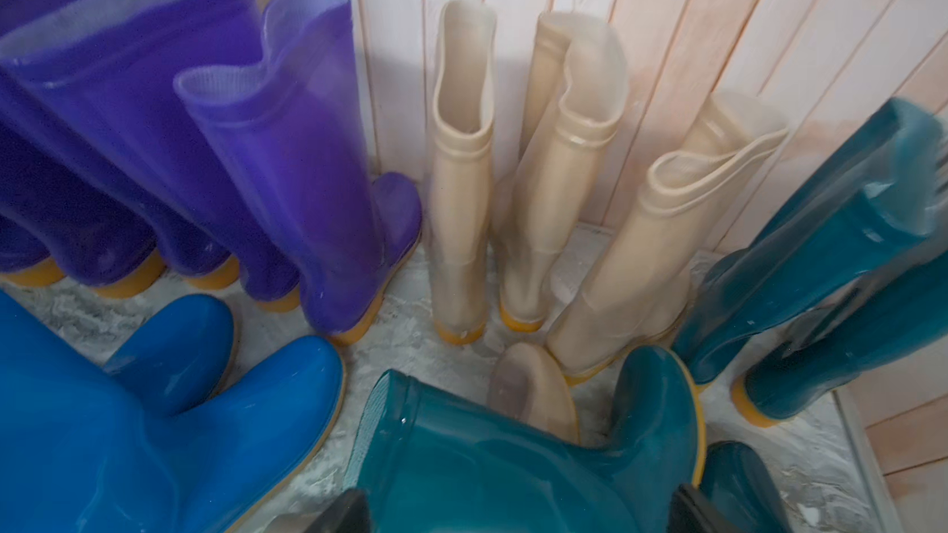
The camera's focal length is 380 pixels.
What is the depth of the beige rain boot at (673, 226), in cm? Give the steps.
Actual span ≈ 28.4 cm
Opposite edges: (578, 383), (752, 98)
Apparent span = sqrt((752 - 578)^2 + (383 - 98)^2) = 334 px
Distance = focal length * actual span / apparent span = 380 * 28.4 / 334 = 32.3 cm
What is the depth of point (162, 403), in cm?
31.0
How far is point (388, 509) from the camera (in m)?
0.21
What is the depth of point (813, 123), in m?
0.45
